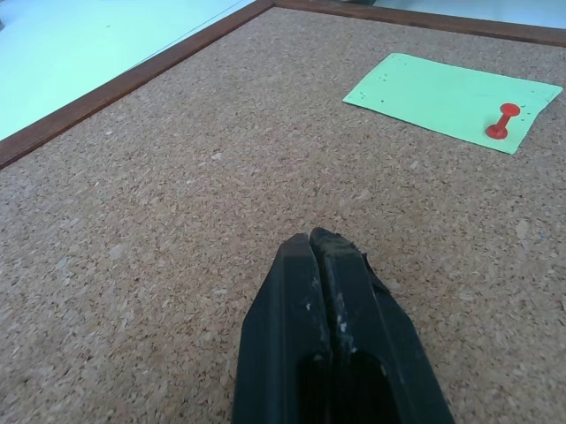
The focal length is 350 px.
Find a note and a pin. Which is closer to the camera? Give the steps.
Note: pixel (442, 93), depth ≈ 16.2 cm
Pin: pixel (500, 123), depth ≈ 13.6 cm
Compare the depths: 13.6 < 16.2
Closer to the camera: pin
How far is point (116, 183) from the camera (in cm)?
13.7
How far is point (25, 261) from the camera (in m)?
0.114
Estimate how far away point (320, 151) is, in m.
0.140
